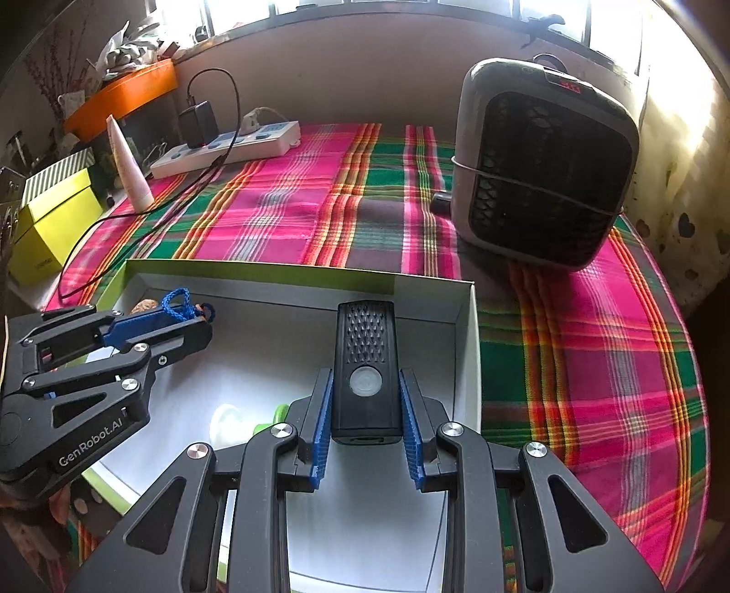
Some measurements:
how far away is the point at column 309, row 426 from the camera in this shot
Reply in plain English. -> Roughly 8.1 cm.
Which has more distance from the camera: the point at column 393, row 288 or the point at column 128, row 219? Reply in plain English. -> The point at column 128, row 219 lies farther out.
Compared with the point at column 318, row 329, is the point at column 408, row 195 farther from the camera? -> yes
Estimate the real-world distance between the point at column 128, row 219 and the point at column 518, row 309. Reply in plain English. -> Around 44.5 cm.
